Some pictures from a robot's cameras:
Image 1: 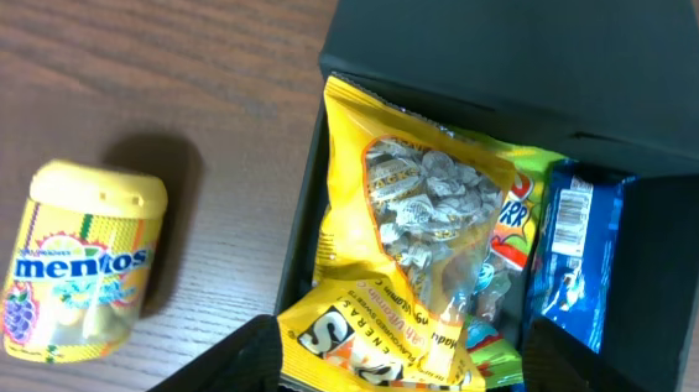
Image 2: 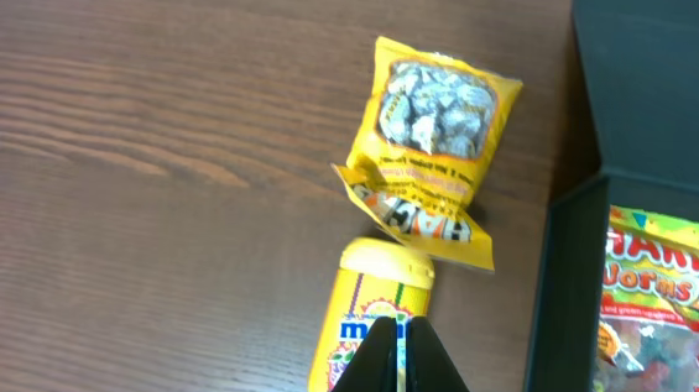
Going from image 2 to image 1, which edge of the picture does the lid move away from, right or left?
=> right
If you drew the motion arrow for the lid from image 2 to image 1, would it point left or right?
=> left
